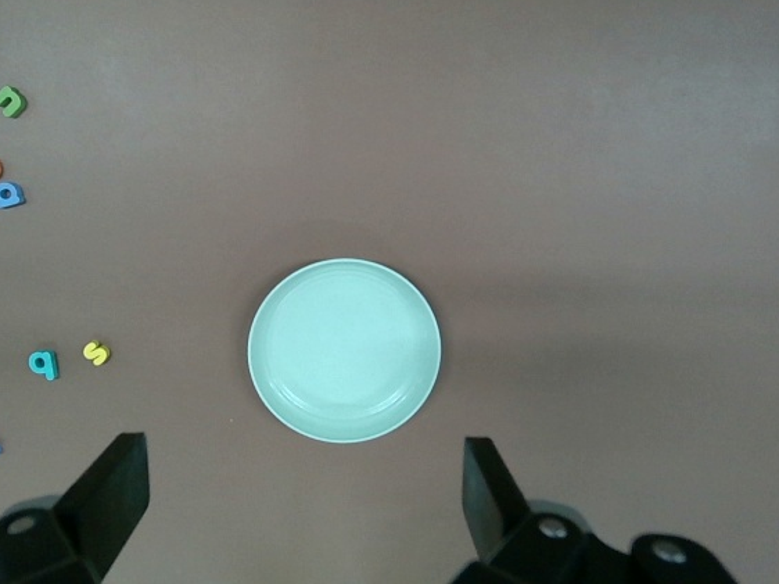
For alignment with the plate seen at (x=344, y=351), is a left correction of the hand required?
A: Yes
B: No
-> B
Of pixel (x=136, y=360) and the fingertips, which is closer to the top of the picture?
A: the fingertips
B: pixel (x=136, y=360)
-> B
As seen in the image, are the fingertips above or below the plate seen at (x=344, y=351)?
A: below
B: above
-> A
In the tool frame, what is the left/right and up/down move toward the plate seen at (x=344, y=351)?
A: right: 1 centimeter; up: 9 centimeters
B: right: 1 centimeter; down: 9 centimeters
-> B
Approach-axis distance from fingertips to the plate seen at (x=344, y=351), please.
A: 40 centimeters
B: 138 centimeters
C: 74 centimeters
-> A
